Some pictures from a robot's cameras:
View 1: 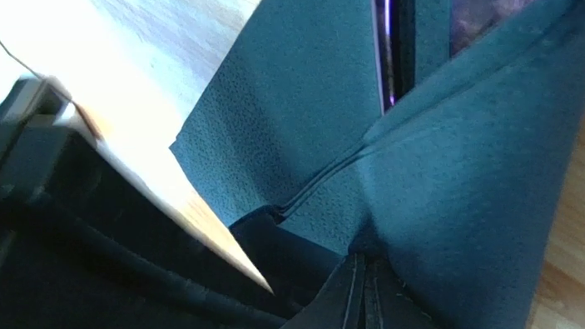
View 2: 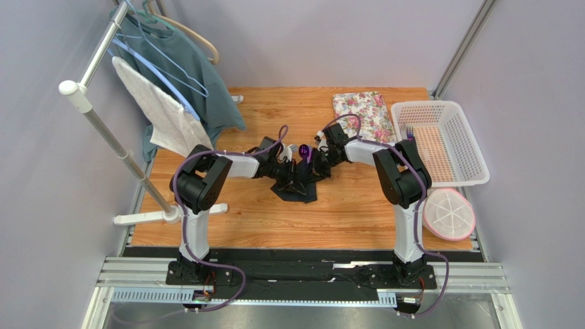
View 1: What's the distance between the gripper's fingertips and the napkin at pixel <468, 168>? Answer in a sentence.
The separation between the fingertips and the napkin at pixel <468, 168> measures 6.5 centimetres.
